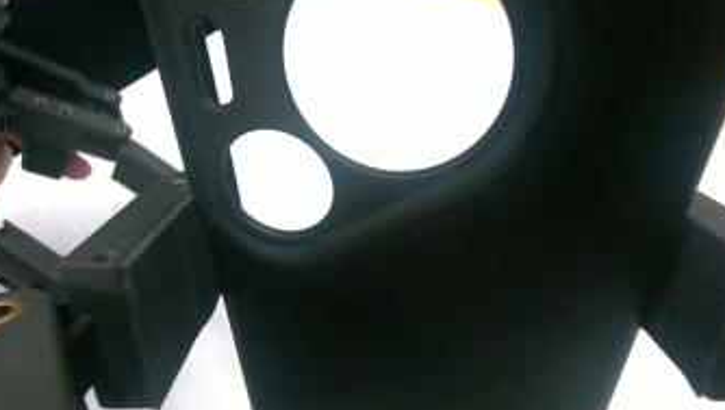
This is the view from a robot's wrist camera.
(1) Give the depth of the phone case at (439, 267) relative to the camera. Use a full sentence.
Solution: The depth at the phone case at (439, 267) is 78 millimeters.
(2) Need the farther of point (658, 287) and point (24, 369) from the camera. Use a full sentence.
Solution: Between point (24, 369) and point (658, 287), the one that lies farther from the camera is point (658, 287).
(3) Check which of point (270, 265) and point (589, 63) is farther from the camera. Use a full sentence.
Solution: Out of point (270, 265) and point (589, 63), the one further from the camera is point (270, 265).
